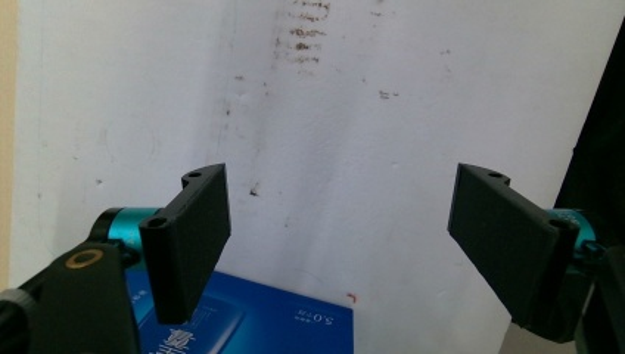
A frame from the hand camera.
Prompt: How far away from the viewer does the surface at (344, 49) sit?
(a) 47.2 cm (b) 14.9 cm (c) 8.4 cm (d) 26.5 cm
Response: (d)

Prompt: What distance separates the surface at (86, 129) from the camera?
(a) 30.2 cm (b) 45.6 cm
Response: (a)

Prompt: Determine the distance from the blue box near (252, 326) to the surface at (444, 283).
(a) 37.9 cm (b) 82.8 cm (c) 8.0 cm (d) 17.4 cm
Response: (d)

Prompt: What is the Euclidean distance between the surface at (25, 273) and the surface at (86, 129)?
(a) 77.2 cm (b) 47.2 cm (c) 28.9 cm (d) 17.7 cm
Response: (d)

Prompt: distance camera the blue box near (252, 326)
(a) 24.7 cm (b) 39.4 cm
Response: (a)

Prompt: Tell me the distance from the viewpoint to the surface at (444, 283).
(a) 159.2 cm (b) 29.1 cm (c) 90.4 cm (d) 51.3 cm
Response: (b)

